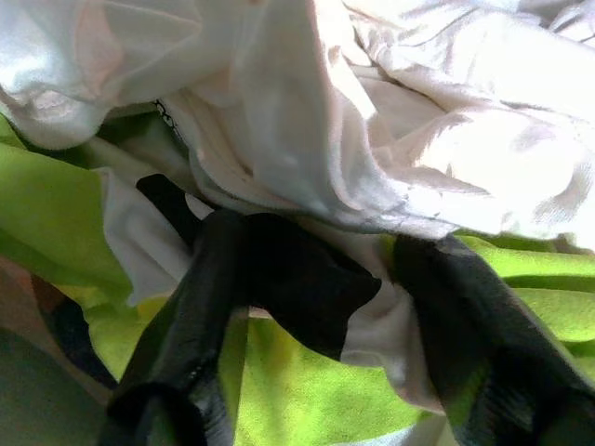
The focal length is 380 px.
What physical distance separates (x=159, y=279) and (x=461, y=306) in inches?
2.80

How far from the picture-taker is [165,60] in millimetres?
82

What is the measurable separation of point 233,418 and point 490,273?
55 millimetres

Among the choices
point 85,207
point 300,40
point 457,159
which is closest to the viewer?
point 300,40

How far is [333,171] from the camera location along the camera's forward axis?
6.5 centimetres

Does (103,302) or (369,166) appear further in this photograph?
(103,302)

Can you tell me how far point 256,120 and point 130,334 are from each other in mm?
68

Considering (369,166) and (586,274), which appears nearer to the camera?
(369,166)

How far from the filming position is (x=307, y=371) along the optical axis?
9.9cm

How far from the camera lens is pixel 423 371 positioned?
0.079 m

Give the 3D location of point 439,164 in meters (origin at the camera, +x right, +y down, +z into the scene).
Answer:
(0.031, -0.011, 0.079)

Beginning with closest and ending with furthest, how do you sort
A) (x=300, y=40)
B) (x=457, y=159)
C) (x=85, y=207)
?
1. (x=300, y=40)
2. (x=457, y=159)
3. (x=85, y=207)

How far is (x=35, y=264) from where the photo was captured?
0.357 feet

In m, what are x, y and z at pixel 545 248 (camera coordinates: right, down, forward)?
(0.066, 0.008, 0.098)

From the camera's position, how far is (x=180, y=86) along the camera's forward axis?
0.297 ft

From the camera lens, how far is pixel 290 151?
0.071 meters

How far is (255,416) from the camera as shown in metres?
0.100

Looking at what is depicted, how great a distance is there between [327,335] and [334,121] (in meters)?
0.045

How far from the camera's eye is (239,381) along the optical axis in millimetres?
75

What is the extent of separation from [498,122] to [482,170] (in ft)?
0.041

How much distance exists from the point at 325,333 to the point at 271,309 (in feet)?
0.050

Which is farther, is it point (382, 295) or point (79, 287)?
point (79, 287)

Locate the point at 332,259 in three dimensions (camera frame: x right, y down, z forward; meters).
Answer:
(0.009, 0.010, 0.088)
